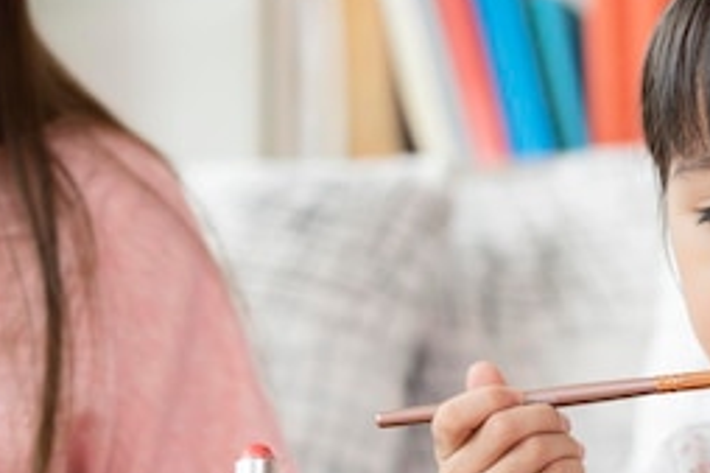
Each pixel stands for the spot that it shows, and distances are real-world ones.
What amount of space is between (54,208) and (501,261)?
1070 millimetres

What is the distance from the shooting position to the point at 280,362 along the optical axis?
7.47ft

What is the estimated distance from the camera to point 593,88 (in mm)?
2792

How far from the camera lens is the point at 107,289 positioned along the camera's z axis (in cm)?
145

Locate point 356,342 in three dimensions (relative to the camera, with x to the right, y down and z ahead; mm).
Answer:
(2, 115, 2289)

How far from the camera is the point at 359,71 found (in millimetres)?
2865

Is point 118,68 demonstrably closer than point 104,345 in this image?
No

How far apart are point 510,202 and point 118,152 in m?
1.05

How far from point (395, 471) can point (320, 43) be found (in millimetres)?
788

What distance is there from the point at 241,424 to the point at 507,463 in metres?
0.48

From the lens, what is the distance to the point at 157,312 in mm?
1456

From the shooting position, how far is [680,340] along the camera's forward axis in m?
2.05

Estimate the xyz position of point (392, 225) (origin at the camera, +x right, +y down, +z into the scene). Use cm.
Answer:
(4, -1, 236)

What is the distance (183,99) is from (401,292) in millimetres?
1013

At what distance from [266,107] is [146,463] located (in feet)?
5.02

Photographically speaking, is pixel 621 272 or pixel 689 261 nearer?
pixel 689 261

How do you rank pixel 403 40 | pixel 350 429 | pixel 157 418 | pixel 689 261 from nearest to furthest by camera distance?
pixel 689 261 → pixel 157 418 → pixel 350 429 → pixel 403 40

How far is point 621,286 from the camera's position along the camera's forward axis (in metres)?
2.36

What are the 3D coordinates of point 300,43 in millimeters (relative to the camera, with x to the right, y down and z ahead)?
(-74, -263, 2894)

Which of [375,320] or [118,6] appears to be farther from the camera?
[118,6]

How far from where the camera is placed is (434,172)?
2443 millimetres

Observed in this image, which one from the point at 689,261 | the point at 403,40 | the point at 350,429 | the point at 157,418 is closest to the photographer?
the point at 689,261

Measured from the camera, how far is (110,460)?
1.40 meters
